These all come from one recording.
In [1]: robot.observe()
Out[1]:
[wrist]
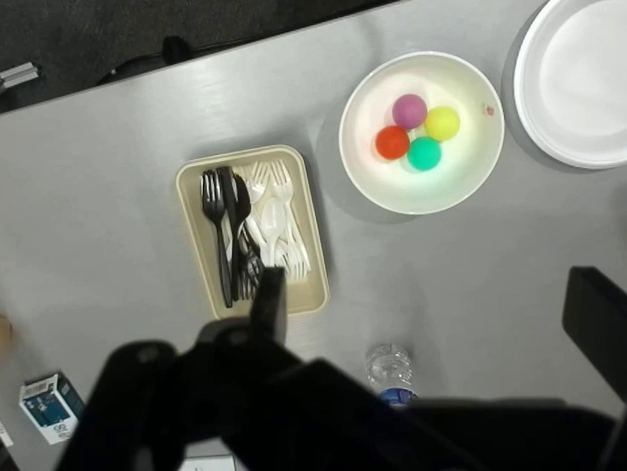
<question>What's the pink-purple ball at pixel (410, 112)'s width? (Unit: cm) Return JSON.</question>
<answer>{"answer_cm": 3.9}</answer>
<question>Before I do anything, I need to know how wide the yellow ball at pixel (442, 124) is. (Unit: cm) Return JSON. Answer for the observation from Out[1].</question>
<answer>{"answer_cm": 3.9}</answer>
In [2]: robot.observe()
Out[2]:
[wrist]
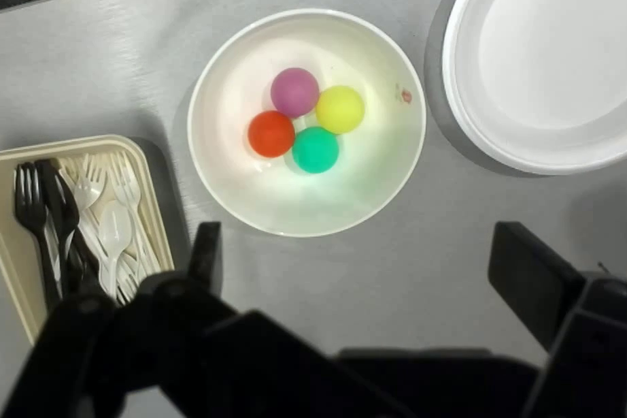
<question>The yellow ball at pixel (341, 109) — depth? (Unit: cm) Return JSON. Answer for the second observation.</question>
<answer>{"answer_cm": 39.9}</answer>
